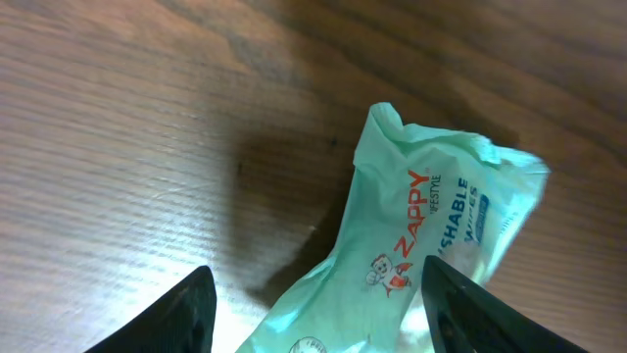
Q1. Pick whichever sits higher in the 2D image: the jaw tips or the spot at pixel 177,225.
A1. the spot at pixel 177,225

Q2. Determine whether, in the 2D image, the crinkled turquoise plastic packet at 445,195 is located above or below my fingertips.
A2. above

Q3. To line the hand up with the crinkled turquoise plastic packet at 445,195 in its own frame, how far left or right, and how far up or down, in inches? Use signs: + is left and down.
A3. [-1.7, -0.9]

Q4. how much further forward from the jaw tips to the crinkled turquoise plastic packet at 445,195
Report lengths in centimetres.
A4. 1.8

